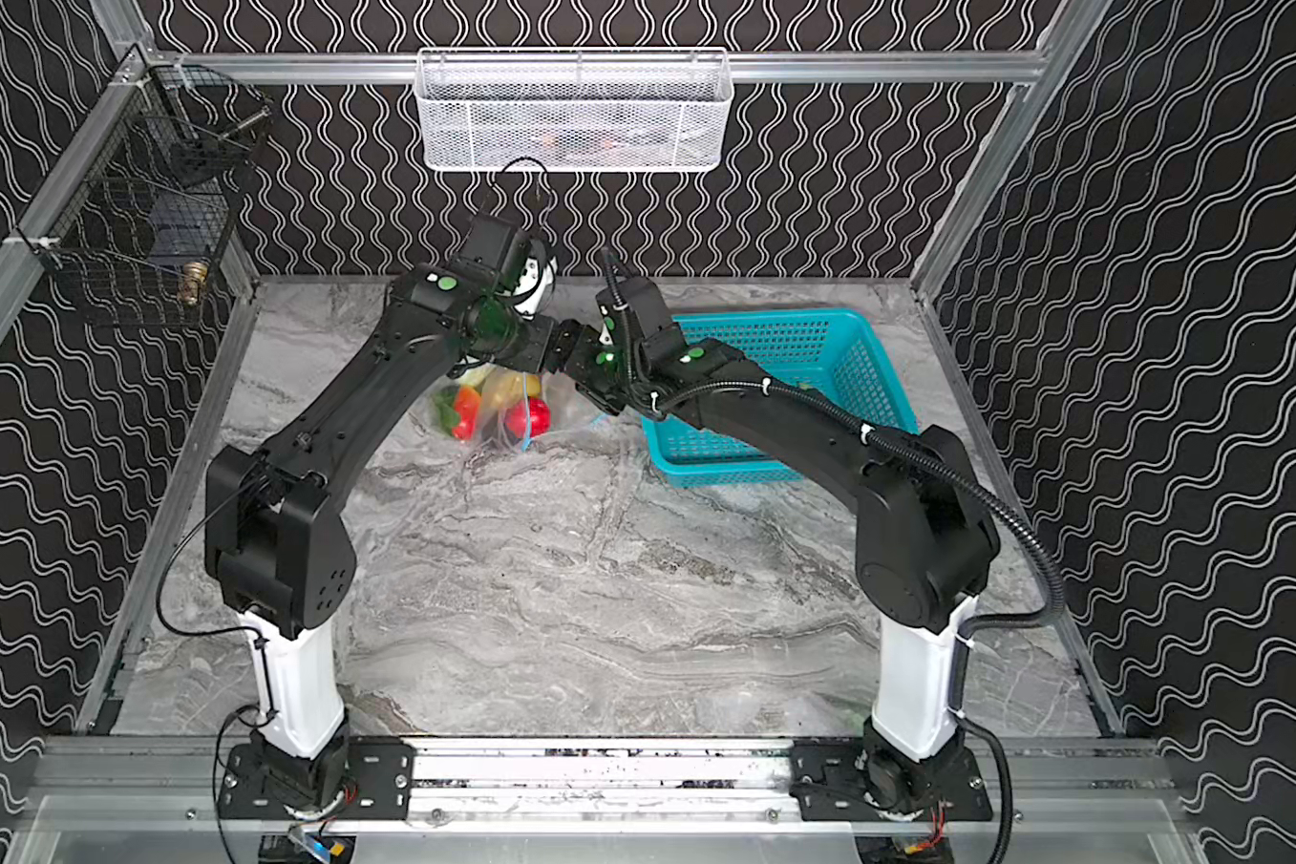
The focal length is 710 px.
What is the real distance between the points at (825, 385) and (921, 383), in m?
0.16
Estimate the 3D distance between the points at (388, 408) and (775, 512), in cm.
61.6
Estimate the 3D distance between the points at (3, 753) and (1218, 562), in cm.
122.4
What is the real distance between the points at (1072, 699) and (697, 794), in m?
0.45
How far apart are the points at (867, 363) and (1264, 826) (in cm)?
59.2
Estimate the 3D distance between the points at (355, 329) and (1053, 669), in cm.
104.9
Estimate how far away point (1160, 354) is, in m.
0.77
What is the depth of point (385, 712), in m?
0.81
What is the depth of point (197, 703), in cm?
81.4
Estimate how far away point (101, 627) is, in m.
0.89
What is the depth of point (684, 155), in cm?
92.5
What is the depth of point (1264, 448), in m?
0.65
